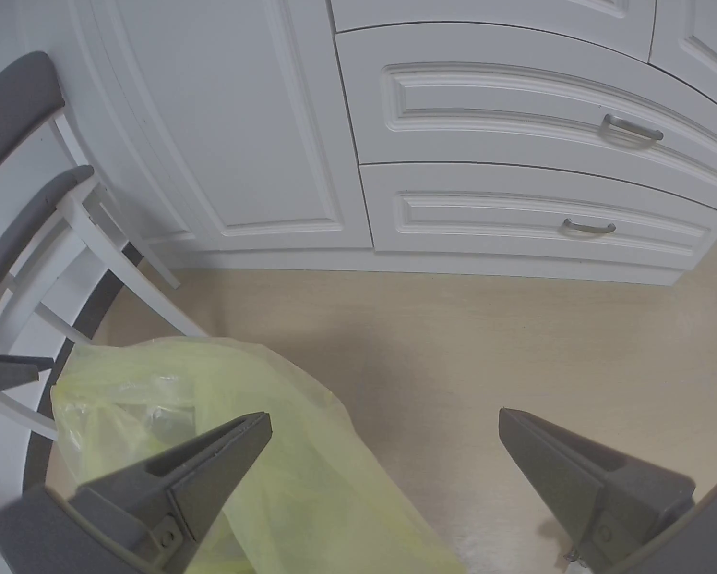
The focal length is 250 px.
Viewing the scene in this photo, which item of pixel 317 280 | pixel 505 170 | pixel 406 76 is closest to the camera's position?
pixel 406 76

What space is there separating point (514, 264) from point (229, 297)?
677 millimetres

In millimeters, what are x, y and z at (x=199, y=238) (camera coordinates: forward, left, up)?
(568, 404, 123)

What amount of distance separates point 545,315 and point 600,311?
0.476 feet

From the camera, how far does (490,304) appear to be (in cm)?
45.9

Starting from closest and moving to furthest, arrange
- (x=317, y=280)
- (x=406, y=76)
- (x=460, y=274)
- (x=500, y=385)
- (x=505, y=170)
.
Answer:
(x=406, y=76)
(x=505, y=170)
(x=500, y=385)
(x=460, y=274)
(x=317, y=280)

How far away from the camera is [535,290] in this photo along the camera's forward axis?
0.454 m

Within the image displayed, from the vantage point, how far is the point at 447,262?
49.0 centimetres

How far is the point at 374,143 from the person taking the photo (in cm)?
32.1

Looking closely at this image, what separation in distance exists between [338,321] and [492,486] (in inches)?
15.67

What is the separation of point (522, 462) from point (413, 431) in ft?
1.079

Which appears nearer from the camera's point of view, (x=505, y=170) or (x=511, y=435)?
(x=511, y=435)

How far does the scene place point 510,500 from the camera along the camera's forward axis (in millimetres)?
248

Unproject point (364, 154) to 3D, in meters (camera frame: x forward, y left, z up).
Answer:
(0.337, -0.007, 0.193)

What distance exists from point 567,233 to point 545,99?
243 mm

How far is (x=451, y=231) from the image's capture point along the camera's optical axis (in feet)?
1.366

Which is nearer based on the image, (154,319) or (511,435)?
(511,435)

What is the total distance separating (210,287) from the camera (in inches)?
25.58

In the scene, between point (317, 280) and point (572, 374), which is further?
point (317, 280)

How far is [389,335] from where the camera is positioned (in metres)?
0.463

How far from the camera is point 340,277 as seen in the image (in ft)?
1.903

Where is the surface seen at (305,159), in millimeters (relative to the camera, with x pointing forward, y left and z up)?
(363, 85, 199)

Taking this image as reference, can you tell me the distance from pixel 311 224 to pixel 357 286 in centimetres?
16.9
